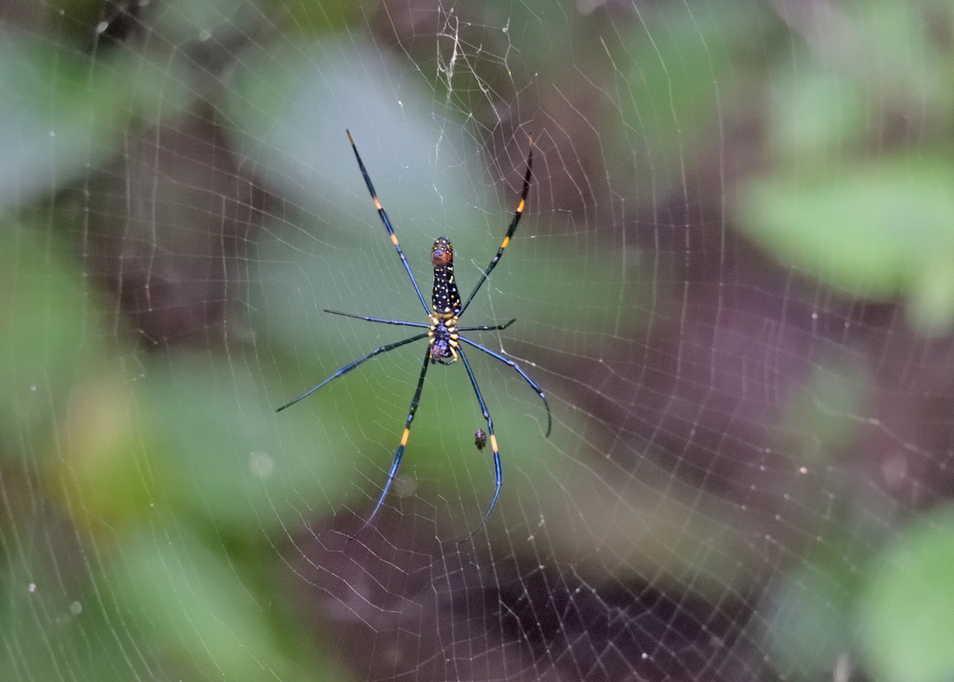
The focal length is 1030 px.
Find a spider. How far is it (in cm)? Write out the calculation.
Pixel: (442, 334)
Endpoints: (473, 531), (530, 139)
Apparent size = √((530 - 473)² + (531 - 139)²) = 396 px
Actual size ≈ 13.0 cm
Depth = focal length × actual size / apparent size = 1030 × 13.0 / 396 = 33.8 cm
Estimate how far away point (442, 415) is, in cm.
28.9
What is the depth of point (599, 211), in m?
0.35
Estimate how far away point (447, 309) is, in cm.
34.0
